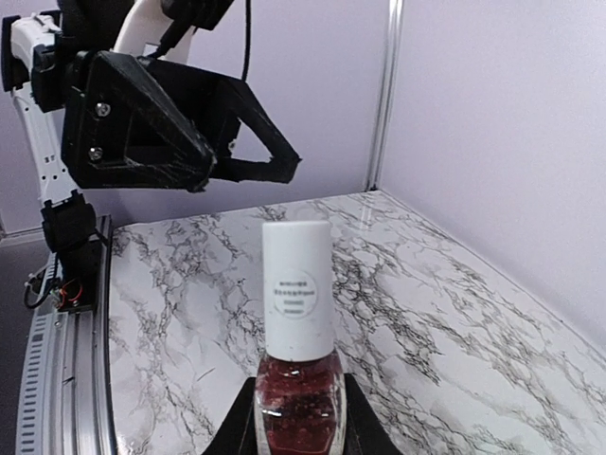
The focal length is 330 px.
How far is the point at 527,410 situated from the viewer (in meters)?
0.306

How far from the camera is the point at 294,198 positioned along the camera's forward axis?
2.895 feet

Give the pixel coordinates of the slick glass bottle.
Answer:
[295,399]

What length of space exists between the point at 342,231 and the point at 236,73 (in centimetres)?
42.1

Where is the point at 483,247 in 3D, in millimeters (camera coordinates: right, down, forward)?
(424, 52, 651)

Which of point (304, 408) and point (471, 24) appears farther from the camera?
point (471, 24)

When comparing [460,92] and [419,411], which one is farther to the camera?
[460,92]

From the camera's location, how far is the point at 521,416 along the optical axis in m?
0.300

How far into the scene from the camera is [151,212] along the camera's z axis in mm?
706

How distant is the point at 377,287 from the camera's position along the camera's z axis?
0.532 meters

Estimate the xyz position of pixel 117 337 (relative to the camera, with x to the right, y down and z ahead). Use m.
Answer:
(-0.244, 0.156, 0.388)

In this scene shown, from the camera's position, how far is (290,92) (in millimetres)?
749

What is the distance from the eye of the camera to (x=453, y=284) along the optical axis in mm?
546

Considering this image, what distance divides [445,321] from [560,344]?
0.229 meters

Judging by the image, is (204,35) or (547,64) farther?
(204,35)

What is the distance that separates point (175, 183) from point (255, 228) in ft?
1.838

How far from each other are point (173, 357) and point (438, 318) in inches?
15.50

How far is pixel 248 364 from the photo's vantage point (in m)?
0.381
